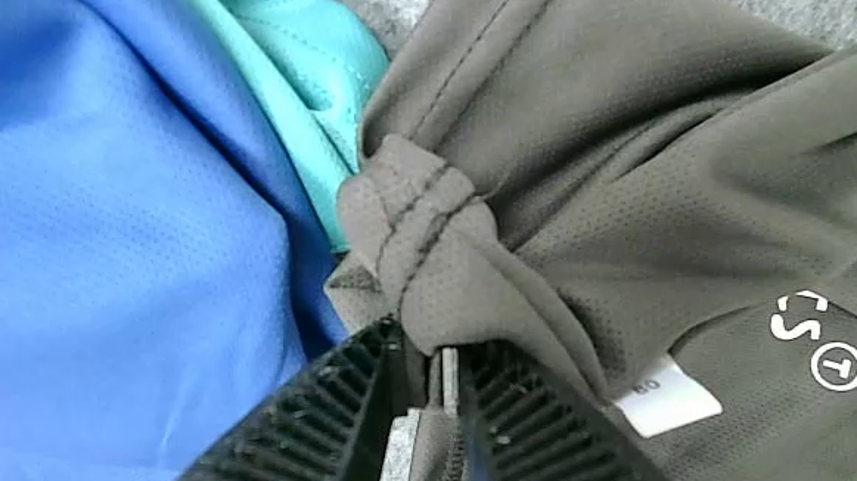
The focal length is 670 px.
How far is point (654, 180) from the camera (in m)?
0.13
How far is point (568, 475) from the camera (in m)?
0.09
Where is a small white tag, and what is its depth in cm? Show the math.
Location: (667, 402)
Edge pixels: (641, 434), (694, 381)
Apparent span = sqrt((694 - 641)^2 + (434 - 381)^2) = 75 px
Real span: about 1.7 cm
Distance from the camera = focal length * real span / apparent span = 670 * 1.7 / 75 = 15.2 cm
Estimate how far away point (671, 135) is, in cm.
13.4
